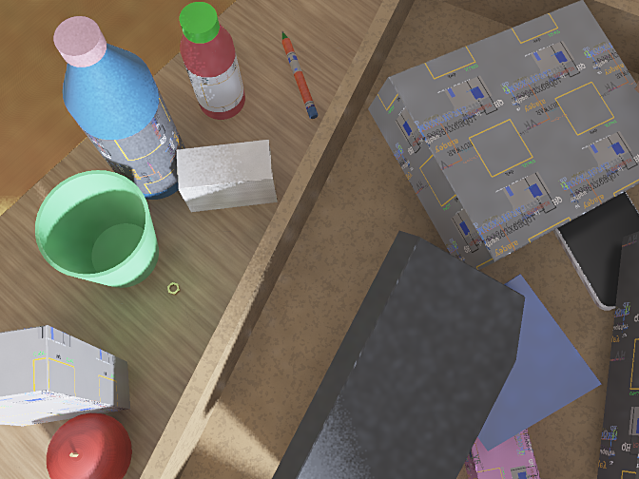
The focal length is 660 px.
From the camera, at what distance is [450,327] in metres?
0.465

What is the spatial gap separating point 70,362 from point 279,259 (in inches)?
7.39

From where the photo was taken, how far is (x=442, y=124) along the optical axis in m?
0.511

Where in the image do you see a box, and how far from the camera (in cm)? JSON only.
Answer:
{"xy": [521, 133], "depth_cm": 52.4}

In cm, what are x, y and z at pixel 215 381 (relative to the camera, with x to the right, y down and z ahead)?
(-8.1, 11.0, 51.2)

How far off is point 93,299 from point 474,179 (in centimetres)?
34.3

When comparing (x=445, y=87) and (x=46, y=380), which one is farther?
(x=445, y=87)

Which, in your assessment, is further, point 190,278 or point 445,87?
point 190,278

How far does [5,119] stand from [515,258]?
0.674 metres

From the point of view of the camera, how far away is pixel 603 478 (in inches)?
20.12

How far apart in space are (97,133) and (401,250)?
9.41 inches

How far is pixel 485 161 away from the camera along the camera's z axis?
1.673 feet

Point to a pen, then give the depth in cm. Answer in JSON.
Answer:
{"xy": [299, 77], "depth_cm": 64.3}

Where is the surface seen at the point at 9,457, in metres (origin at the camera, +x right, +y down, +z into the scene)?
(-0.256, 0.180, 0.546)

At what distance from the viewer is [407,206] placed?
607 millimetres

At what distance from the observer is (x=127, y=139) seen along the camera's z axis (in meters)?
0.500

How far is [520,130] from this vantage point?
1.722 feet

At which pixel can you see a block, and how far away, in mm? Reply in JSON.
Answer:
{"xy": [226, 175], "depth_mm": 560}

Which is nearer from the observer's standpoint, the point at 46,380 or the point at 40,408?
the point at 46,380

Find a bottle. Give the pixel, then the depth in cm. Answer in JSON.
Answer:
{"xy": [211, 62], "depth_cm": 55.1}

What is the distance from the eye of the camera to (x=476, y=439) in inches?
19.90
